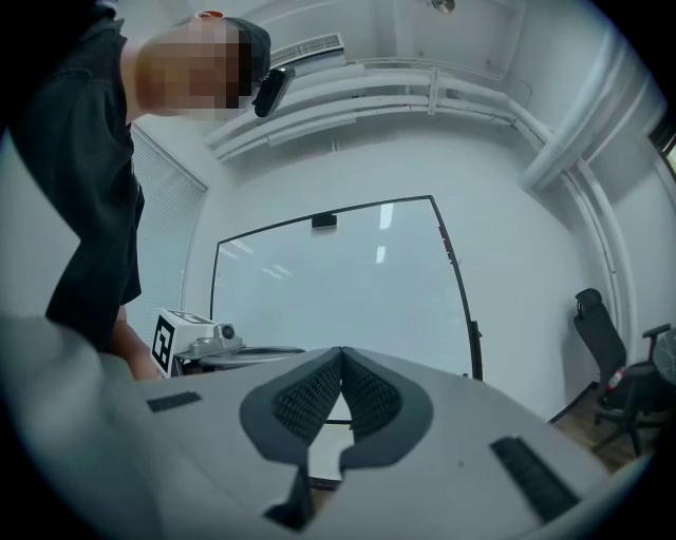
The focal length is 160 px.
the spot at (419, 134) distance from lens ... 117 cm
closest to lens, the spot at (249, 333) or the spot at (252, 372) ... the spot at (252, 372)
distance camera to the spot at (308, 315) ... 61 cm
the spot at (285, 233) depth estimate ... 74 cm
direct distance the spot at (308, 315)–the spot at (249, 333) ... 30 cm
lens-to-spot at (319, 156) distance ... 129 cm
